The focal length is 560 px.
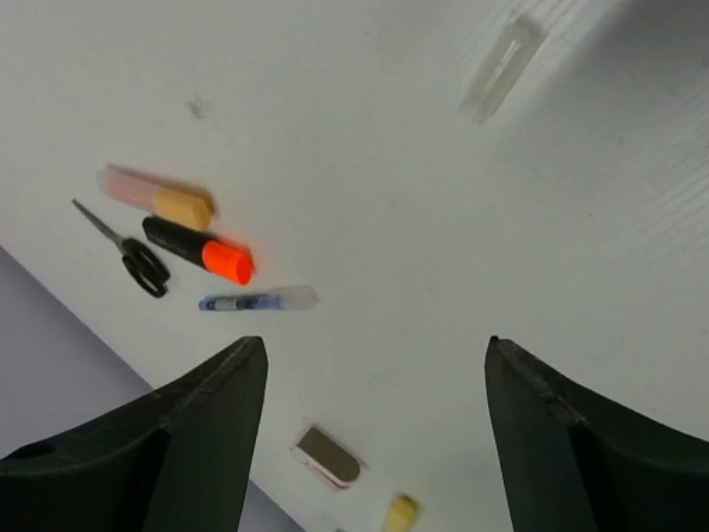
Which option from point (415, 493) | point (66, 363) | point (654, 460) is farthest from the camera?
point (66, 363)

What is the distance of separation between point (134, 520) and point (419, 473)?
15.40 inches

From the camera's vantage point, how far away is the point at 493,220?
0.828 feet

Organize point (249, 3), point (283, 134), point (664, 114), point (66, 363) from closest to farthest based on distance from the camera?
point (664, 114) < point (249, 3) < point (283, 134) < point (66, 363)

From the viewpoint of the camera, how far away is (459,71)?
220 mm

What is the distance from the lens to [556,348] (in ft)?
0.901

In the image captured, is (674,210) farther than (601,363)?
No

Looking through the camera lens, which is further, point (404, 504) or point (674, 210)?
point (404, 504)

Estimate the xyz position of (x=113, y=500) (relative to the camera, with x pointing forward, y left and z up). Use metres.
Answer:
(0.068, 0.029, -0.029)

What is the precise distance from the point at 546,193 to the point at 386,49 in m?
0.090

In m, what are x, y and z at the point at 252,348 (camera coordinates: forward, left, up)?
(0.139, 0.025, -0.021)

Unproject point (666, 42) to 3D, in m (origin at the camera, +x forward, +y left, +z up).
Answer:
(0.173, -0.100, 0.071)

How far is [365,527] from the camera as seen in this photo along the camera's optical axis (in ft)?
1.861

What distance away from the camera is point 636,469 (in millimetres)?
62

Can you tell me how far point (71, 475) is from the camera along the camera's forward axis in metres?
0.061

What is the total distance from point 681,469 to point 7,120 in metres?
0.565

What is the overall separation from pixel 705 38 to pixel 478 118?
84mm

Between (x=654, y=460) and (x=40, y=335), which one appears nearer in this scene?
(x=654, y=460)

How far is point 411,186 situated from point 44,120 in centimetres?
33.9

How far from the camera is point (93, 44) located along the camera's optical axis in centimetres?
35.2

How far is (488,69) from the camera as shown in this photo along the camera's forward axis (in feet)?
0.698

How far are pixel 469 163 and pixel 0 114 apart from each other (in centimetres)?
44.4

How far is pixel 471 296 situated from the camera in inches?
11.34
